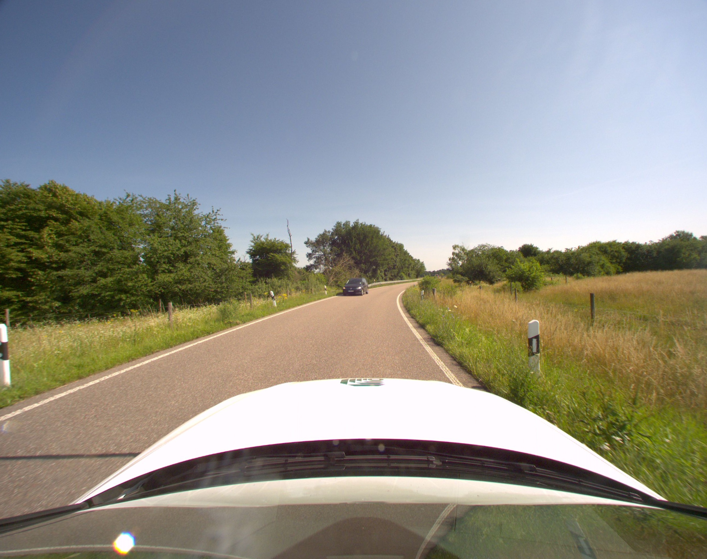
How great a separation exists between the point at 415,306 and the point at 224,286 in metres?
17.4

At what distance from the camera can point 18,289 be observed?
1702 centimetres

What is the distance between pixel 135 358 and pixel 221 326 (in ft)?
9.92

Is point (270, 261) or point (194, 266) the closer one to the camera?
point (194, 266)

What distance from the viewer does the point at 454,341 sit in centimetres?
565

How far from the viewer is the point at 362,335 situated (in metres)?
7.01

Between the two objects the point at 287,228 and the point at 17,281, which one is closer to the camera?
the point at 17,281

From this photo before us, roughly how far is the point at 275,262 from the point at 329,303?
14532 millimetres

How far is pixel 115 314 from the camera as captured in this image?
18398 mm

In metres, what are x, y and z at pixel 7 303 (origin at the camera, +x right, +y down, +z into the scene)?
(-21.46, 1.56, 16.16)

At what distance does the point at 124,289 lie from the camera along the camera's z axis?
60.4 ft

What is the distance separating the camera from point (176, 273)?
20.1 metres

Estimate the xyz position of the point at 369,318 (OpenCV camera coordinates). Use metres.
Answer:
(0.43, 1.52, 10.14)

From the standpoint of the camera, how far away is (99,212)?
59.5ft

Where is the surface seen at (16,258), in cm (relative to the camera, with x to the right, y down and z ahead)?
(-2058, -118, 1590)

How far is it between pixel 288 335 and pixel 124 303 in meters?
18.6

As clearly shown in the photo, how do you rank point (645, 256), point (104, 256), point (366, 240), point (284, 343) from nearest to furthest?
point (284, 343) < point (104, 256) < point (366, 240) < point (645, 256)

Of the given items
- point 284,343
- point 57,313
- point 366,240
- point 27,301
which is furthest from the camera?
point 366,240

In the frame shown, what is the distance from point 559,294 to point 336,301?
17.5m

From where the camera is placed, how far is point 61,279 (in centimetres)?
1711

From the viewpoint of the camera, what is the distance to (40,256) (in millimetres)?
16173

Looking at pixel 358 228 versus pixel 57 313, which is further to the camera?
pixel 358 228

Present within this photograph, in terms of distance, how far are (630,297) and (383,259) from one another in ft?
118
